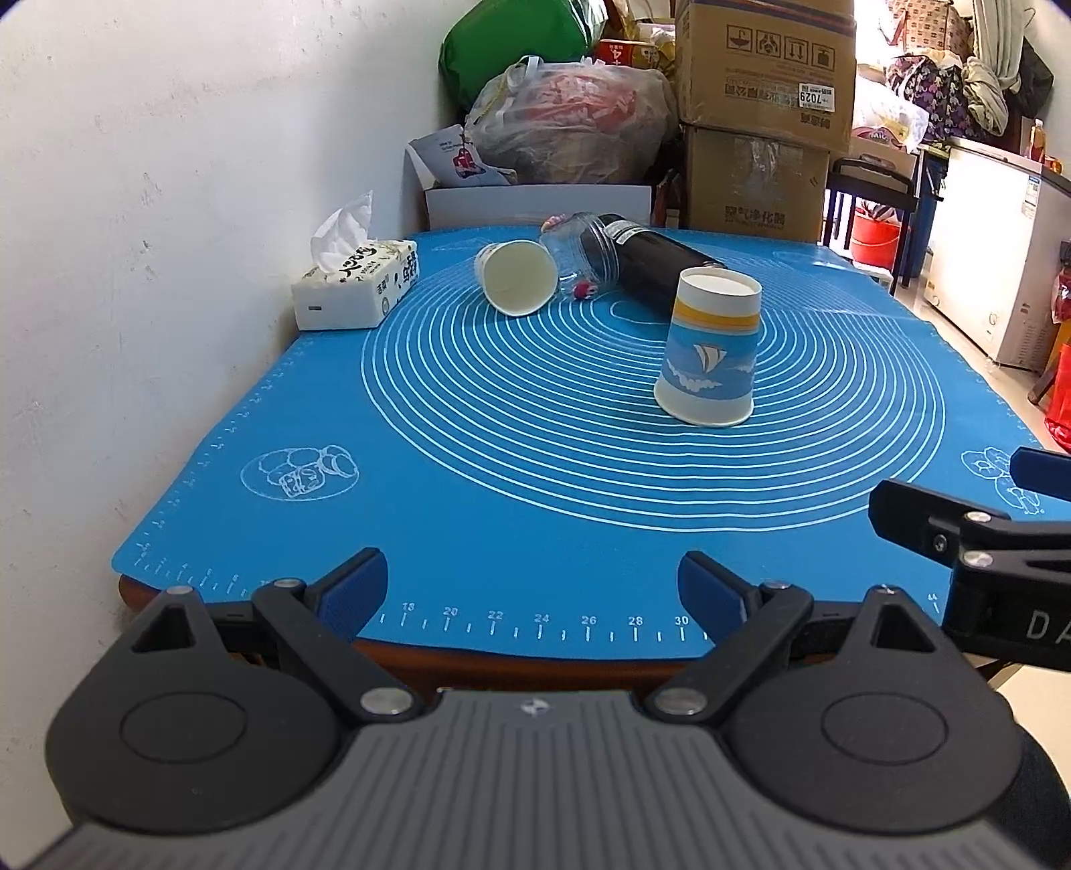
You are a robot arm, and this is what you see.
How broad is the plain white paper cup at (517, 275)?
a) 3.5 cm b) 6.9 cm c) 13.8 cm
b)
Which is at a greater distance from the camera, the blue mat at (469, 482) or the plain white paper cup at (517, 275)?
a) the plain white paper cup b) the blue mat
a)
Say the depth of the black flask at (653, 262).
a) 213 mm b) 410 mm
b)
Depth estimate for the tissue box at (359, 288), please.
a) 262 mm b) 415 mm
b)
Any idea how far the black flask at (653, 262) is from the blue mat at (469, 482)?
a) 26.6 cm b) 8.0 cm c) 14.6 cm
a)
